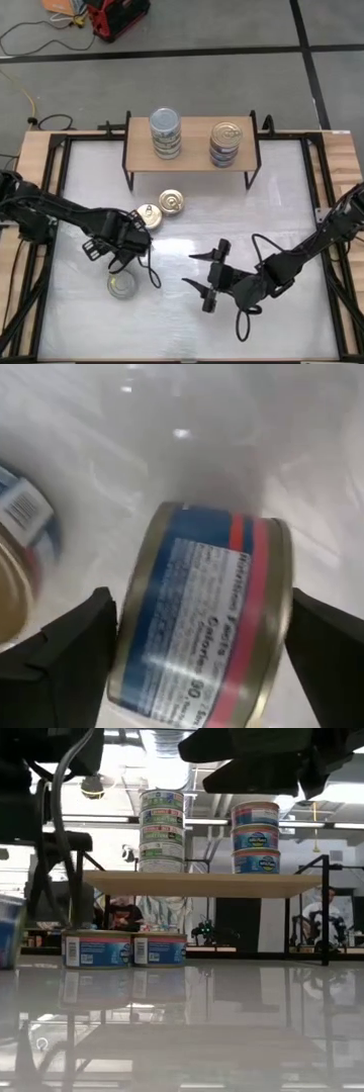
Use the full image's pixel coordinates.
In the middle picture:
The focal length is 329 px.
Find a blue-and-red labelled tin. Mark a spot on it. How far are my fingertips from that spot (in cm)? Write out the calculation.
Where the fingertips would meet: at (197, 606), depth ≈ 11.0 cm
Blue-and-red labelled tin: at (205, 616), depth ≈ 9.1 cm
Ahead = object depth − fingertip depth = 9.1 − 11.0 = -1.9 cm
Right of the fingertips ≈ 0.1 cm
Down from the fingertips ≈ -0.1 cm
Total distance = √(ahead² + right² + down²) = √((-1.9)² + 0.1² + (-0.1)²) = 1.9 cm
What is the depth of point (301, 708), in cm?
23.8
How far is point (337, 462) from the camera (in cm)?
13.7
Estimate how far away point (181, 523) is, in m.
0.105
